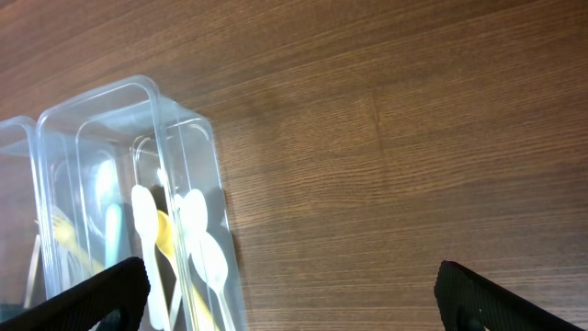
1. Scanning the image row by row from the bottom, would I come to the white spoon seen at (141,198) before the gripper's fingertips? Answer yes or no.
No
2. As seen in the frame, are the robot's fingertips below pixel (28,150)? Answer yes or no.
Yes
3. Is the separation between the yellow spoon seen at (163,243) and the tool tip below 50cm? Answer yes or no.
Yes
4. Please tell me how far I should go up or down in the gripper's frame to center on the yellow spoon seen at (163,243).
Down 13.9cm
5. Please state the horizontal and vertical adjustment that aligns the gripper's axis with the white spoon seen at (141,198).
Left 16.5cm / down 9.7cm
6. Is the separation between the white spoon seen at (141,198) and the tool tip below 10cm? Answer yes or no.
No
